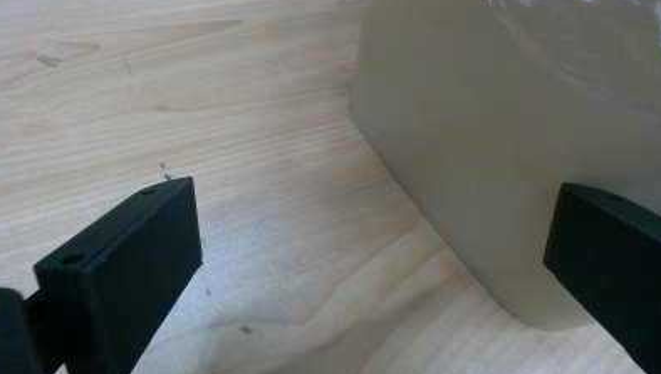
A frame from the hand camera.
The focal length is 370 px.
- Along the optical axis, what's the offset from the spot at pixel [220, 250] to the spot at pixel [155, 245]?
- Roughly -5.9 cm.
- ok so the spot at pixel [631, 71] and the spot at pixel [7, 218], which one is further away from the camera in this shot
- The spot at pixel [7, 218].
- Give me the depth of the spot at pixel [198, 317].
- Roughly 11.9 cm.
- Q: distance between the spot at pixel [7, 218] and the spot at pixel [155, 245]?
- Roughly 9.6 cm.
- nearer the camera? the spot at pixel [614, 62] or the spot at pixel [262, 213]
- The spot at pixel [614, 62].
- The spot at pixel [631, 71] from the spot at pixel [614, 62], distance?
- Roughly 0.3 cm.
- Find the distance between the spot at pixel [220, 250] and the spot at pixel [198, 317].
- Roughly 2.3 cm.
